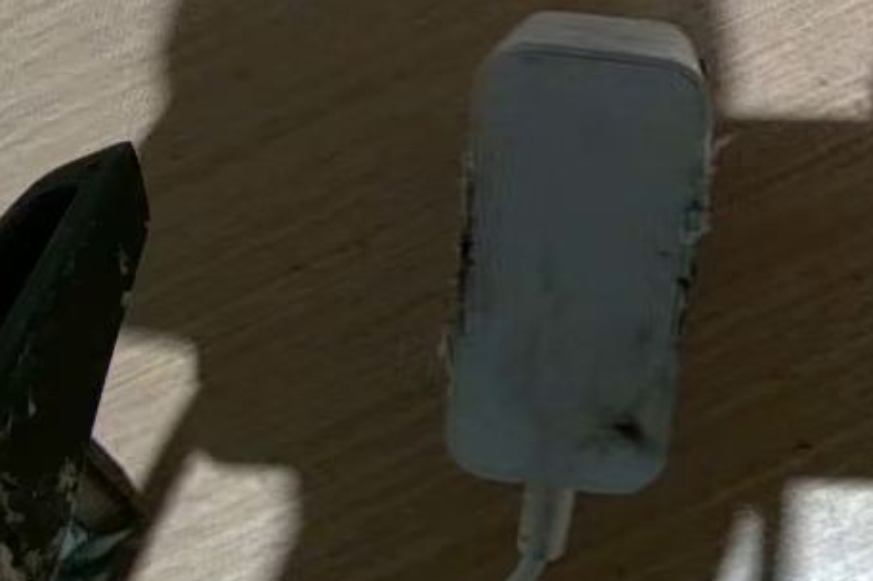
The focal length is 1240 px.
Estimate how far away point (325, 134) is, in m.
0.200
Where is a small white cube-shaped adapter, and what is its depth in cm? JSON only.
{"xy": [589, 153], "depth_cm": 14.3}
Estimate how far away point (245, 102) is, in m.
0.201
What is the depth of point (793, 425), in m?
0.194
